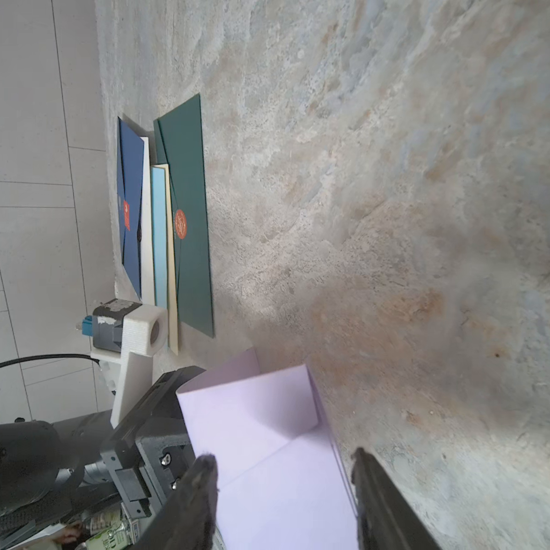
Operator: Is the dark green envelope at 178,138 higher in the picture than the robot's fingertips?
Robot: Yep.
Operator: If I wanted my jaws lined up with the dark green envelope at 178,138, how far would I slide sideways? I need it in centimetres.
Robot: 11.6cm to the left.
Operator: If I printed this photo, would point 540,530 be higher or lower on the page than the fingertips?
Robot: Lower.
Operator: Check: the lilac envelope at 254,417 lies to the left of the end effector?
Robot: Yep.
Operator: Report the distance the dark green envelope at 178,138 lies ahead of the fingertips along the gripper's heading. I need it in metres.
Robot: 0.301m.
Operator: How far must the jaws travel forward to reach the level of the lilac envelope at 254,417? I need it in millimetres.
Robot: 22mm.
